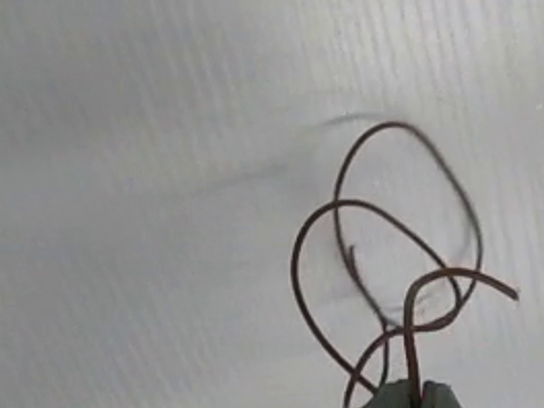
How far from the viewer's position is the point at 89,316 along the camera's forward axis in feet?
0.876

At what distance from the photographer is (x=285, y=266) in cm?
26.8

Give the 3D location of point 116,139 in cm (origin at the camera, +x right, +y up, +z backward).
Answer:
(-4.7, 1.8, -25.5)

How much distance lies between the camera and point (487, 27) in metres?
0.255

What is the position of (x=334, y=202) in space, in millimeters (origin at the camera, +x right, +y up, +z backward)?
(19, 0, -264)

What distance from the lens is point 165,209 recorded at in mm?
261

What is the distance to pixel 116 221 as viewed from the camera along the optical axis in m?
0.261

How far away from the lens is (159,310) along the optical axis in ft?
0.881

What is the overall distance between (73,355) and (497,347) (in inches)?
5.69

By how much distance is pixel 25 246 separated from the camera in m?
0.261

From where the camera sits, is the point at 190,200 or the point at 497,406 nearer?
the point at 190,200

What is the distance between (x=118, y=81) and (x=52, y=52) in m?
0.019

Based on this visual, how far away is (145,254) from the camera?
26.4 centimetres

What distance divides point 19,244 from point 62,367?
0.043 metres

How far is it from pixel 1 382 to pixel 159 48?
0.386ft

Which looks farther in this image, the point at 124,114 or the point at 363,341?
the point at 363,341

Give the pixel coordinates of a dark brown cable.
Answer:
[390, 258]
